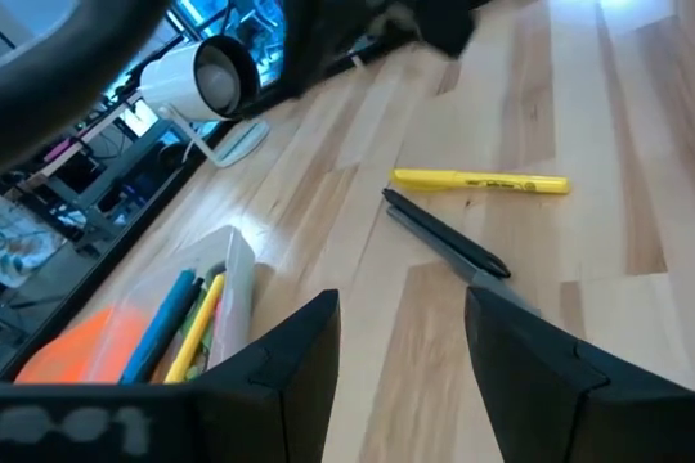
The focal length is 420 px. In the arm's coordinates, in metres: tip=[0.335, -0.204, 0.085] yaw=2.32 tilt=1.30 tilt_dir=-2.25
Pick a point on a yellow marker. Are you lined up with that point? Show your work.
Yellow marker: at (481, 183)
Where the gripper would land if lowered vertically: (508, 459)
Error right in the image ≈ 0.030 m, after correcting for the viewing angle (in raw pixels, the point is left of the landing spot)
Error up in the image ≈ 0.167 m
Image right, in the arm's axes = (cos(yaw), sin(yaw)) = (cos(2.32), sin(2.32)) = (-0.681, 0.732)
Image up, in the arm's axes = (-sin(yaw), cos(yaw)) = (-0.732, -0.681)
Move = error right * image right + error up * image up = 0.030 * (-0.681, 0.732) + 0.167 * (-0.732, -0.681) = (-0.143, -0.092) m
Goal = tip + move = (0.335, -0.204) + (-0.143, -0.092) = (0.192, -0.296) m
Length of the move = sqrt((-0.143)^2 + (-0.092)^2) = 0.170 m
Lined up (within 0.02 m)? 0.170 >= 0.02, so no
